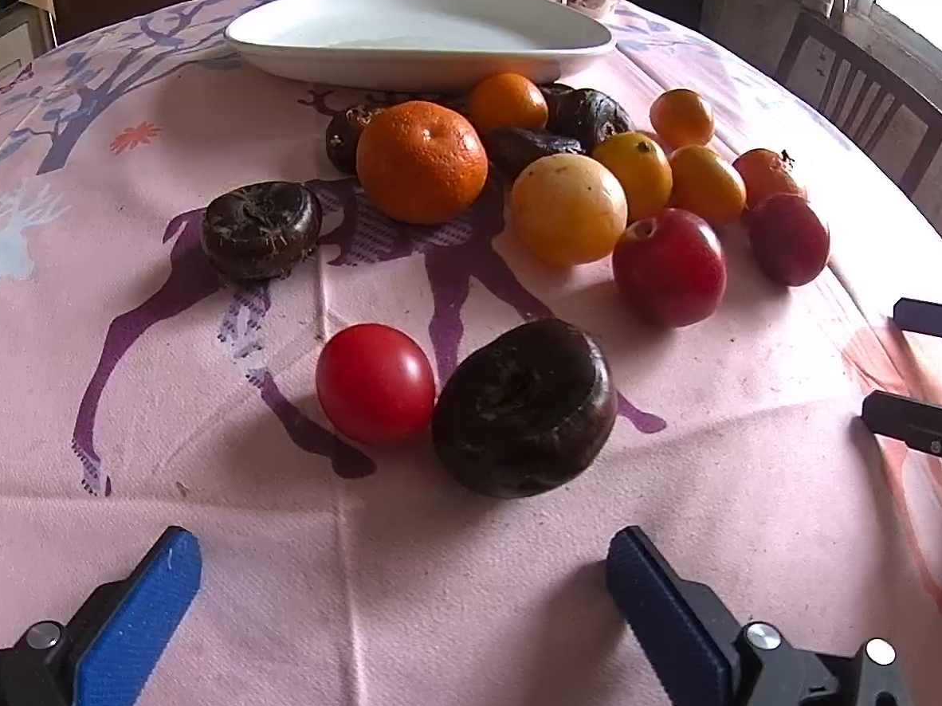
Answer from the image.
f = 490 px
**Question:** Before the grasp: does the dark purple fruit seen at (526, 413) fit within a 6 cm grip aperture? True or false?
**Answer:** True

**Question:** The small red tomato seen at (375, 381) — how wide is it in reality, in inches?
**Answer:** 1.1 in

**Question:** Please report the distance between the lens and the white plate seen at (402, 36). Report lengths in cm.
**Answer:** 28.8 cm

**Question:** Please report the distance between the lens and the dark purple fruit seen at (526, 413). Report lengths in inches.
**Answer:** 3.9 in

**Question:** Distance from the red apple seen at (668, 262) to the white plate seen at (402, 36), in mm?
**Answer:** 285 mm

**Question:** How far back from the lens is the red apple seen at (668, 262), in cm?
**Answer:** 12.8 cm

